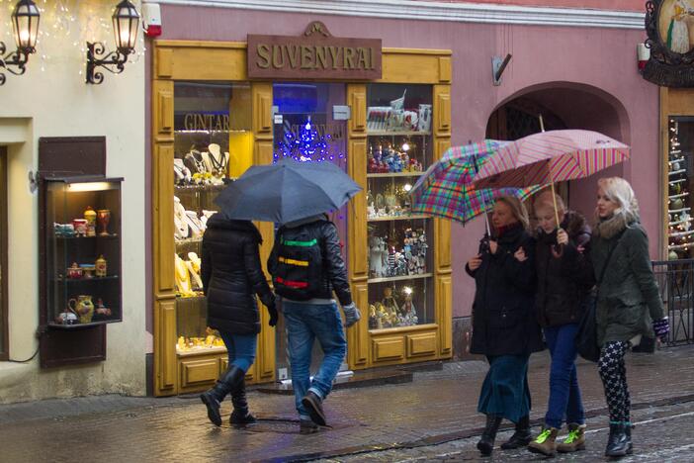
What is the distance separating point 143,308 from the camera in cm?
1183

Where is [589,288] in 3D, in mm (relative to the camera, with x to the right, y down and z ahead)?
(1667, 390, 9188)

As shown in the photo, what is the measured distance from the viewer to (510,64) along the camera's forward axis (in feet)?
47.8

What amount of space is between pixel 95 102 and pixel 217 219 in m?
2.02

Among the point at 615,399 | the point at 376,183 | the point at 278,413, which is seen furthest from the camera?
the point at 376,183

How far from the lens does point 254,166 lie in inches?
410

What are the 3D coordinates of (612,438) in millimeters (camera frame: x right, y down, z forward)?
(1809, 1411, 9117)

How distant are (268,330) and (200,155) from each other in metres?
1.78

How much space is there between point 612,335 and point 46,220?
16.1ft

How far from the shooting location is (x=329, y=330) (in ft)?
32.9

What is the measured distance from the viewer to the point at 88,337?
37.7 ft

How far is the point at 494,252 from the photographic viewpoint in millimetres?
9180

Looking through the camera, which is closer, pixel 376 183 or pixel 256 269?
pixel 256 269

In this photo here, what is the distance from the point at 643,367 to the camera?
13.9m

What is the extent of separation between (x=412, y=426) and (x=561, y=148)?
107 inches

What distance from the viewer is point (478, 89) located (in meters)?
14.3

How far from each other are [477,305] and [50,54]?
171 inches

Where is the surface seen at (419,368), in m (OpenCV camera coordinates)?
(0.75, 1.41, 13.80)

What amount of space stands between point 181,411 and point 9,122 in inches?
110

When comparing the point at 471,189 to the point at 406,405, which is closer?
the point at 471,189

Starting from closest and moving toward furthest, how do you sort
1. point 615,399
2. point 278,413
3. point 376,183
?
1. point 615,399
2. point 278,413
3. point 376,183

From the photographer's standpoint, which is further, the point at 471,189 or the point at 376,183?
the point at 376,183

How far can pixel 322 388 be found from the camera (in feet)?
32.8
